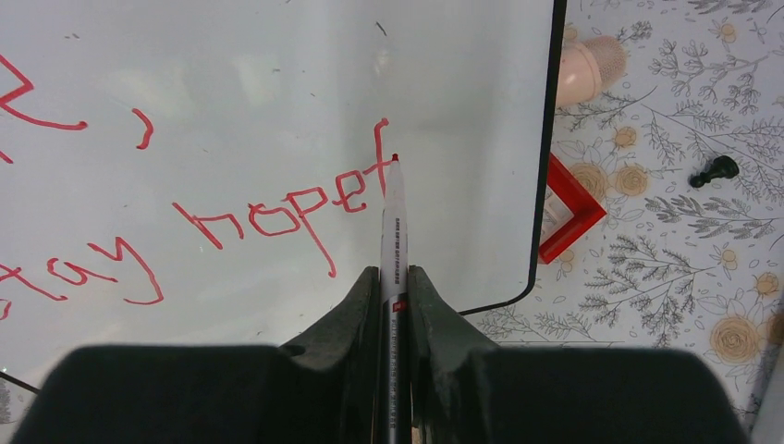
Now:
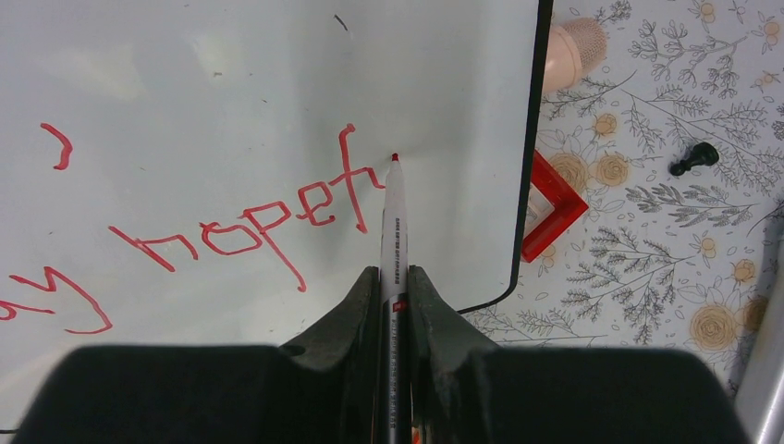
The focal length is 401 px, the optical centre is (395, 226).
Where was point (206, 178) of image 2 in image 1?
[258, 162]
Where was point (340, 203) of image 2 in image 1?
[372, 191]
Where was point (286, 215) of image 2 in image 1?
[323, 200]
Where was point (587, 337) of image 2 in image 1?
[604, 342]
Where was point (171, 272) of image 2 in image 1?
[219, 249]
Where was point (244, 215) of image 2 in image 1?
[287, 198]
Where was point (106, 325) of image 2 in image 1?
[159, 297]
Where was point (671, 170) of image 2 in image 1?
[691, 182]
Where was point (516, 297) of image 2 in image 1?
[534, 299]
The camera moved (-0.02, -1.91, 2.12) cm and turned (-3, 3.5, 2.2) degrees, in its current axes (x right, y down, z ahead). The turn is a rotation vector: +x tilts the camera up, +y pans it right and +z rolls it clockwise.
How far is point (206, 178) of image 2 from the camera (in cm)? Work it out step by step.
Match in image 1: (258, 162)
Lens distortion: small
With the camera's turn undone = (258, 162) rotated by (3, -3.5, -2.2) degrees = (226, 144)
Shift in y = 144 - 178 = -34 px
Pixels from centre = 144 - 226 = -82 px
Depth = (focal length * move down - pixels from centre * move ahead) / shift = (401 * (-1.91) - (-82) * 2.12) / (-34) = (-765.91 - (-173.84)) / (-34) = -592.07 / (-34) = 17.4 cm
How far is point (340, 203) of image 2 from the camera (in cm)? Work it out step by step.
Match in image 1: (372, 191)
Lens distortion: small
With the camera's turn undone = (372, 191) rotated by (3, -3.5, -2.2) degrees = (345, 171)
Shift in y = 171 - 203 = -32 px
Pixels from centre = 171 - 226 = -55 px
Depth = (focal length * move down - pixels from centre * move ahead) / shift = (401 * (-1.91) - (-55) * 2.12) / (-32) = (-765.91 - (-116.6)) / (-32) = -649.31 / (-32) = 20.3 cm
